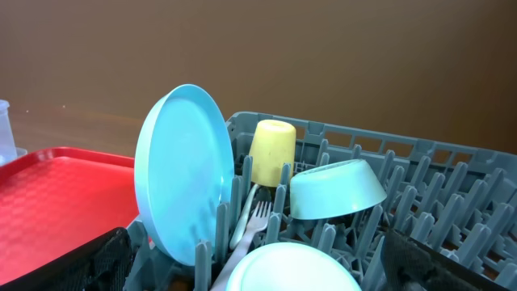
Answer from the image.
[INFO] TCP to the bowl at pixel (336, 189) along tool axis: 0.163 metres
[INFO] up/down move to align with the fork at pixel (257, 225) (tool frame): down by 0.148 metres
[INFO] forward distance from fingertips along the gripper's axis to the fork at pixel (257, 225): 0.175 metres
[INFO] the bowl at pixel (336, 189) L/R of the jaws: right
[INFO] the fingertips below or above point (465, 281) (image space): above
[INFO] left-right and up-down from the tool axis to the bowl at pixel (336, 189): right by 0.085 metres; down by 0.088 metres
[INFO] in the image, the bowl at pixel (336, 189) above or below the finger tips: above
